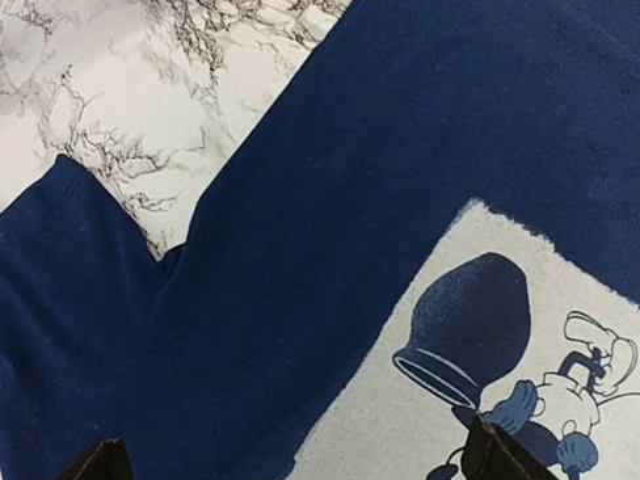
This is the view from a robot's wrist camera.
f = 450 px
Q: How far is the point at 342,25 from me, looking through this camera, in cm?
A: Roughly 27.6 centimeters.
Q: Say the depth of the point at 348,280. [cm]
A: Roughly 22.0 centimeters.
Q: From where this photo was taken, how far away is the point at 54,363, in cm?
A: Roughly 21.8 centimeters.
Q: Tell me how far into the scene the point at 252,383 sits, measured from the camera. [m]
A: Roughly 0.207 meters.
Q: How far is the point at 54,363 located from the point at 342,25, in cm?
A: Roughly 27.5 centimeters.
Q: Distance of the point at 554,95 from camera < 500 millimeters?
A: Yes.
